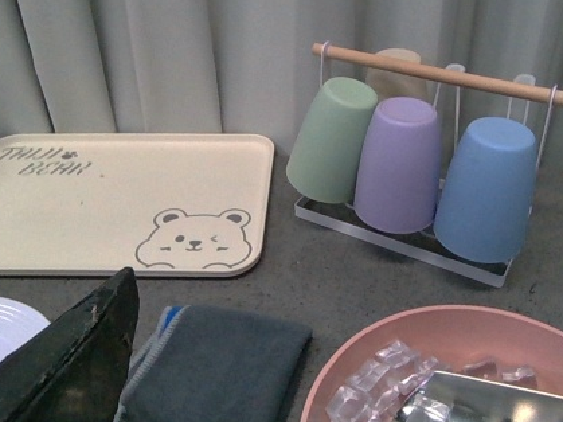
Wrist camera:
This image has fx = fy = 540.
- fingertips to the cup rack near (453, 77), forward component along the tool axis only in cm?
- 40.8 cm.
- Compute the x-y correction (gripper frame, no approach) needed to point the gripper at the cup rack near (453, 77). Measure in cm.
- Right 13.4 cm, down 11.6 cm.
